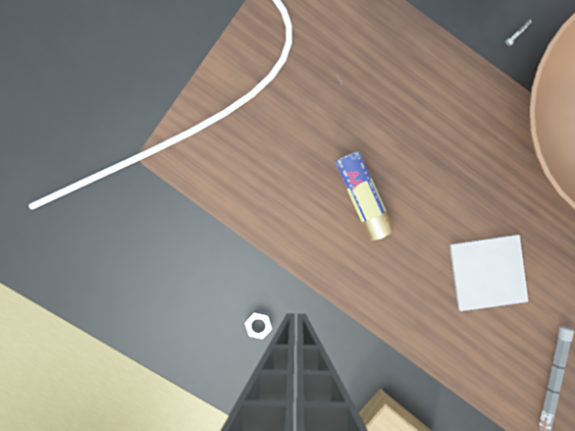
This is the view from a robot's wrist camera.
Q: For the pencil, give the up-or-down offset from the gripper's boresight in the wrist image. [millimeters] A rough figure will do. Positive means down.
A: +150
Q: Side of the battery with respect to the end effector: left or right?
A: right
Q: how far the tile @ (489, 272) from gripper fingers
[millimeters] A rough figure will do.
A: 259
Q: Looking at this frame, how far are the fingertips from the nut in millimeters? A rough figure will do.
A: 221
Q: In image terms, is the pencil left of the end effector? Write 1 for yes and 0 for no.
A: 0
